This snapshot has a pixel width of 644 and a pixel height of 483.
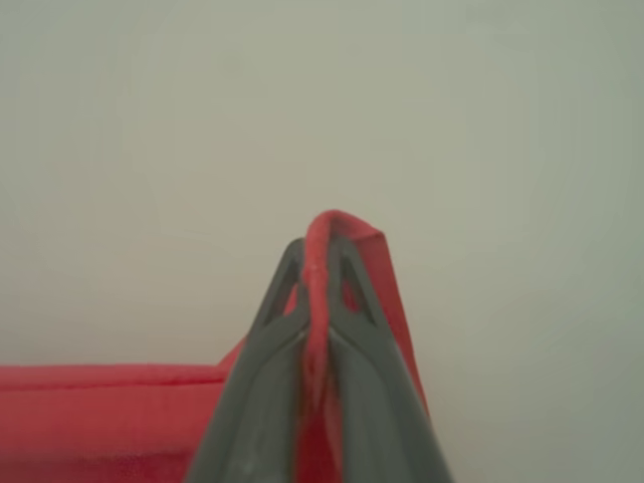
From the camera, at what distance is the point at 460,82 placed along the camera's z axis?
0.236 metres

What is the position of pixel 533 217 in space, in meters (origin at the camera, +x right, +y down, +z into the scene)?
(0.108, -0.012, 0.242)

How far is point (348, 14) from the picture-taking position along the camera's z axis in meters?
0.239

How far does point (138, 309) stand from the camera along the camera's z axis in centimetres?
26.9

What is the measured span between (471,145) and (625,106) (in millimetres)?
75

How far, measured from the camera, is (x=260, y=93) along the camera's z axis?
0.835 feet

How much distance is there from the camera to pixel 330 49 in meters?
0.243

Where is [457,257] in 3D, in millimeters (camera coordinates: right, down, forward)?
(72, 8, 253)

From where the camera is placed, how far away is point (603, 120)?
0.228m

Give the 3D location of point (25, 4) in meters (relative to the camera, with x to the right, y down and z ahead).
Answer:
(-0.154, -0.124, 0.254)

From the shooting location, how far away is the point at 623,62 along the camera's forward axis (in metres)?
0.222

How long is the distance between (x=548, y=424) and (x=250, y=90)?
0.782 ft

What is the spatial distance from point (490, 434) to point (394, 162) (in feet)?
0.503

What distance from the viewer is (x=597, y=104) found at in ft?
0.745

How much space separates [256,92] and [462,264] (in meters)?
0.141

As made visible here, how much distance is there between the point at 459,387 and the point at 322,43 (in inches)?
7.63

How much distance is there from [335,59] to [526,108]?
9.7 cm

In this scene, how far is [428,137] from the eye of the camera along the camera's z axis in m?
0.244
